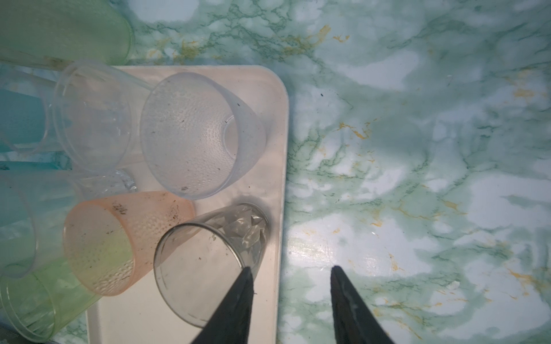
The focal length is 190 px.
> need distance the surface at <353, 173> to the surface at <331, 318>
147 mm
> Is it more than 300 mm from the camera to the surface at <419, 79>?
Nope
> Checking: how far is the surface at <455, 317> from my camera right now?
177 mm
> How long would a straight line from the surface at <340, 64> to the surface at <455, 317> be?
241 mm
